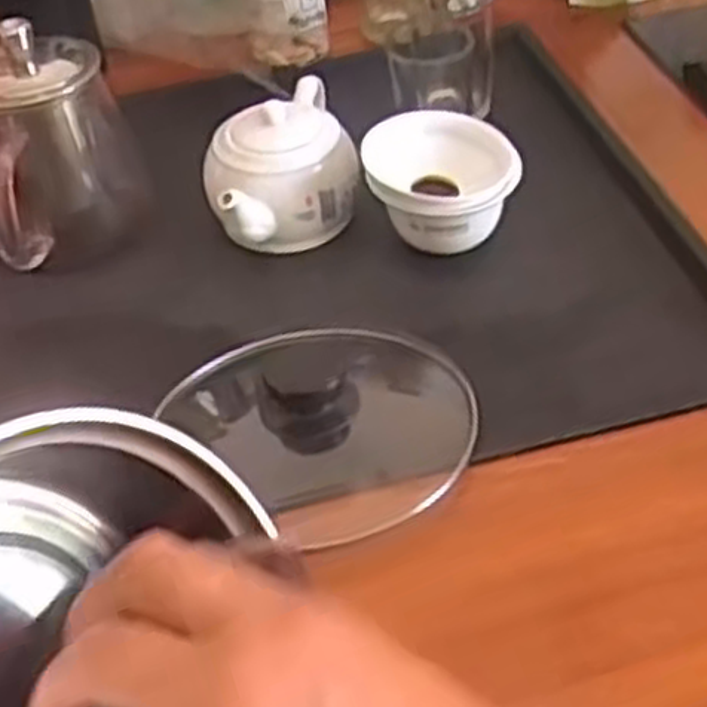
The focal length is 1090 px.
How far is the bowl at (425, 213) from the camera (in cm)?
55.9
